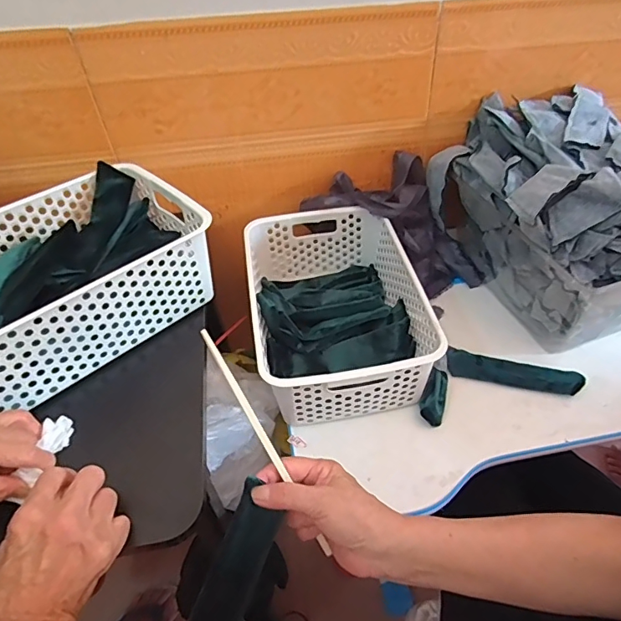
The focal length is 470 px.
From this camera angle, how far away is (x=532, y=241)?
0.58 meters

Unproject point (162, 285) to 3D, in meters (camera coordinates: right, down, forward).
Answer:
(-0.158, -0.026, 0.516)

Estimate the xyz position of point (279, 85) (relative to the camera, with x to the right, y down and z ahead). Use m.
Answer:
(-0.041, -0.308, 0.653)

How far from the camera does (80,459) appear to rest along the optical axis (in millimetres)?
513

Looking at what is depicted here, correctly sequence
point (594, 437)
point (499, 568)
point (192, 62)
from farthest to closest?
point (192, 62) → point (594, 437) → point (499, 568)

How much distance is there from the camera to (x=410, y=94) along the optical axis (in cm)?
69.0

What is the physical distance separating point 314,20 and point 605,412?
0.62 meters

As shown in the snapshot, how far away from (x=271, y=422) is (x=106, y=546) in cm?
24.8

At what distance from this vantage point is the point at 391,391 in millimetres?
538

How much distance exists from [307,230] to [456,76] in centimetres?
31.8

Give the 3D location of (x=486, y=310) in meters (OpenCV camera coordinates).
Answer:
(0.275, 0.001, 0.714)

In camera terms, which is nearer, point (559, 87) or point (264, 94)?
point (264, 94)

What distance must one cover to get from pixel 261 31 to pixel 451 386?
0.51 meters

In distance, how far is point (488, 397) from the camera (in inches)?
23.36

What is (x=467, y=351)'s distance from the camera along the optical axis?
65.1 centimetres

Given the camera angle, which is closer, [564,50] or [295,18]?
[295,18]

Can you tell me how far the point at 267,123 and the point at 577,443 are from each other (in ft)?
1.95

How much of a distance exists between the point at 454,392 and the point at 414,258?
0.23m

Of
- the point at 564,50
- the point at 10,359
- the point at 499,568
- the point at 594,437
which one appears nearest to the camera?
the point at 499,568

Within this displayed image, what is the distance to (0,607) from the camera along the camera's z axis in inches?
13.02

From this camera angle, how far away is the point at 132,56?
604 mm

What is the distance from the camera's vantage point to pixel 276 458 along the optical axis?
39.5 centimetres

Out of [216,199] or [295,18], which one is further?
[216,199]
